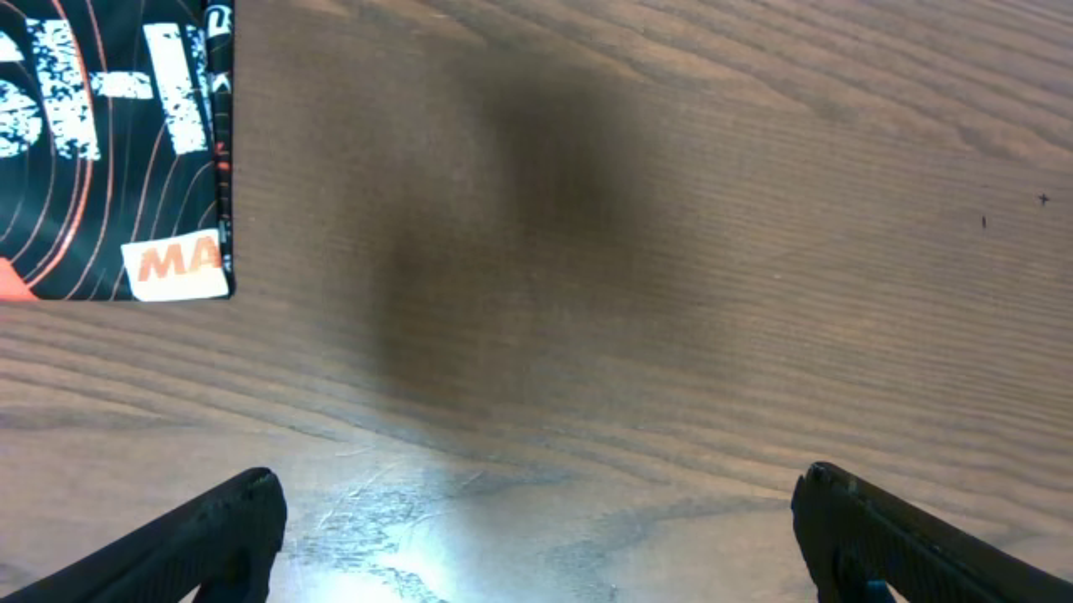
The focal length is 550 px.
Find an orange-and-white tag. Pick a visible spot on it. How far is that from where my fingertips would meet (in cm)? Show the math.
Where the fingertips would meet: at (535, 495), depth ≈ 9.5 cm
Orange-and-white tag: at (173, 265), depth ≈ 20.3 cm
Forward = object depth - fingertip depth = 20.3 - 9.5 = 10.8 cm
Right of the fingertips ≈ -13.7 cm
Down from the fingertips ≈ -4.8 cm
Total distance = √(forward² + right² + down²) = √(10.8² + (-13.7)² + (-4.8)²) = 18.1 cm
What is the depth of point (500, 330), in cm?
22.8
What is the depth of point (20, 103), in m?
0.18
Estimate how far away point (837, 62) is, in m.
0.27
